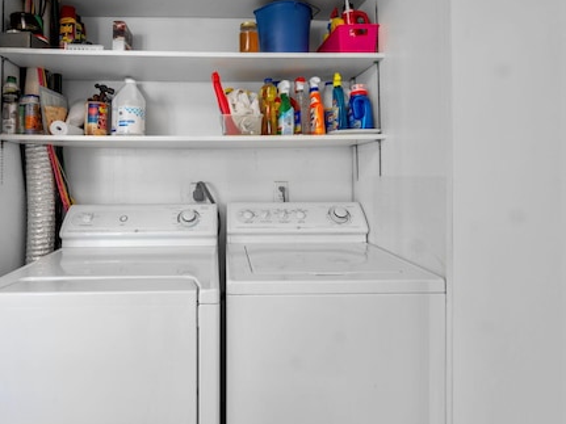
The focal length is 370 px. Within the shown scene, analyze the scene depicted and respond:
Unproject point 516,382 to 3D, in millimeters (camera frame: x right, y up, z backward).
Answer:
(603, -448, -1095)

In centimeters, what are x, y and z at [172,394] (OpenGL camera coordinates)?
(-33, -53, -106)

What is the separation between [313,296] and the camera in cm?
116

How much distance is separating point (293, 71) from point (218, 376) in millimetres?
1436

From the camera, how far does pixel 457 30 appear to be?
1172 millimetres

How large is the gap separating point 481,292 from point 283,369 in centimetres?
62

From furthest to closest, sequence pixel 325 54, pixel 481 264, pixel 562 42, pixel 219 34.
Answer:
pixel 219 34 > pixel 325 54 > pixel 481 264 > pixel 562 42

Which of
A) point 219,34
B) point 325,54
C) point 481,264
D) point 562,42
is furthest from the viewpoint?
point 219,34

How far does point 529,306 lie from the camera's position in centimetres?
107

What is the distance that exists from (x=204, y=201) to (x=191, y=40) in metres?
0.88

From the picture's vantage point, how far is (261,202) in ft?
6.62

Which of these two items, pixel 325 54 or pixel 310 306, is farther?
pixel 325 54

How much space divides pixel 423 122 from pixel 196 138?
90cm

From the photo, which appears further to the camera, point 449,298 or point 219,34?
point 219,34

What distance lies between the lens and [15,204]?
160cm

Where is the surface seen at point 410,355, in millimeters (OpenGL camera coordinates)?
(379, -438, -1225)

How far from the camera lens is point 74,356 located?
1.00 m

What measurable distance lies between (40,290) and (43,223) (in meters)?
0.81

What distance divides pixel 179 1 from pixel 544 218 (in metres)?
1.72

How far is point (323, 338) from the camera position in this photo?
1165 millimetres

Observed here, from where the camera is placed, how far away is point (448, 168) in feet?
4.00

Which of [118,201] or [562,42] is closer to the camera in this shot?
[562,42]

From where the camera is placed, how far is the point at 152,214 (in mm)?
1787
